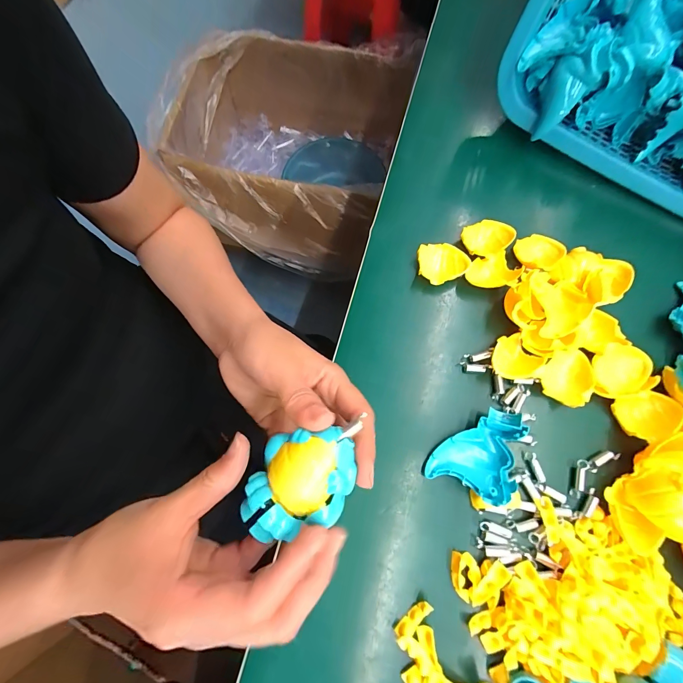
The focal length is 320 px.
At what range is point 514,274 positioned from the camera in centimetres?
28.1

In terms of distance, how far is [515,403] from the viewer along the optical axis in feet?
0.865

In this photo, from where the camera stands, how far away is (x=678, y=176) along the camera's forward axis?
1.055 ft

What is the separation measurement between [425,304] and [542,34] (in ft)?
0.895

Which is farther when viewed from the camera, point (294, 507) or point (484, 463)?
point (484, 463)

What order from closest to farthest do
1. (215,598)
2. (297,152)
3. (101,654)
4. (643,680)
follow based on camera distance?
(215,598), (643,680), (101,654), (297,152)

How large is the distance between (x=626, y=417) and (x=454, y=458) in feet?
0.467

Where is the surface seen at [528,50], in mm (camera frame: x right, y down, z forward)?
(173, -270, 300)

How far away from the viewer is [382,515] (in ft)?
0.789

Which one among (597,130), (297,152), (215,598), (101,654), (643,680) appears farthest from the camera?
(297,152)

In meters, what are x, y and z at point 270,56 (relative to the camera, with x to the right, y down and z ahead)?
(-0.198, -0.793, 0.898)

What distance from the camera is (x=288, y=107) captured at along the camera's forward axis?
3.505 feet

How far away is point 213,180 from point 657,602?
0.881 m

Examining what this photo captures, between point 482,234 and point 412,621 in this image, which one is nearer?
point 412,621

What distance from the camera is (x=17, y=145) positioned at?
16.8 centimetres

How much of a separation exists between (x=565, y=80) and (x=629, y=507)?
1.202ft

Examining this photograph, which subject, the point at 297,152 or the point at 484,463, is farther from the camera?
the point at 297,152

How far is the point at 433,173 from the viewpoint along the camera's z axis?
2.176 ft

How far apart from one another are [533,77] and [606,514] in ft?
1.259

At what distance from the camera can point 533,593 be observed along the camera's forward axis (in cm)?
21.4

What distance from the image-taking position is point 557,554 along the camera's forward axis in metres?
0.228

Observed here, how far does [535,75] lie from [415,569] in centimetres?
44.3

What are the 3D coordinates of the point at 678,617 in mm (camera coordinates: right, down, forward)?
(229, 188, 222)
